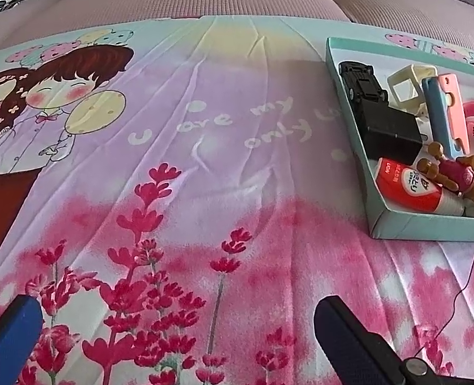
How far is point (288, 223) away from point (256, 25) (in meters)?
0.32

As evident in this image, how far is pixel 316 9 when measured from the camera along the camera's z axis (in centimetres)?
51.7

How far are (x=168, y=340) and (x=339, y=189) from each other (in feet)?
0.50

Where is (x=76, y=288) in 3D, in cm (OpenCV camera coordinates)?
(-9.4, 5.8, 16.9)

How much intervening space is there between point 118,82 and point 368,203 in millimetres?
274

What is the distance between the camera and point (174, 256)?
0.19 meters

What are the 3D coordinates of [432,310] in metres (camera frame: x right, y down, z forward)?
(0.122, 0.067, 0.161)

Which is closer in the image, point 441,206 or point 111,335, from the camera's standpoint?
point 111,335

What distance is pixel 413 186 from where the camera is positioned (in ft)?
0.66

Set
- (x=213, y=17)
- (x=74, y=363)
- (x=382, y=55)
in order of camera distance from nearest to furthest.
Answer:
(x=74, y=363)
(x=382, y=55)
(x=213, y=17)

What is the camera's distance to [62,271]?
6.97 inches

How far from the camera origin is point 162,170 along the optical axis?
0.23 meters

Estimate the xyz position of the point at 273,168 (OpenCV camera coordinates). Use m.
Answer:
(0.027, -0.018, 0.237)

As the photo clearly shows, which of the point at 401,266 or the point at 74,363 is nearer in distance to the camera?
the point at 74,363

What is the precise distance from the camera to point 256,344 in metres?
0.15

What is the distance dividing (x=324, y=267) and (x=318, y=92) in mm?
186

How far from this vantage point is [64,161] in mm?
243

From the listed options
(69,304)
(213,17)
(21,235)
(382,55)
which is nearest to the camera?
(69,304)

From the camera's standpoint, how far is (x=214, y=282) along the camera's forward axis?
17.6cm

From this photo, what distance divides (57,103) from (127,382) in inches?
11.60

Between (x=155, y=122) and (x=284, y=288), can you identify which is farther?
(x=155, y=122)

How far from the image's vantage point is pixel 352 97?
25.8cm

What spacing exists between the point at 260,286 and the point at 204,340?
43 mm
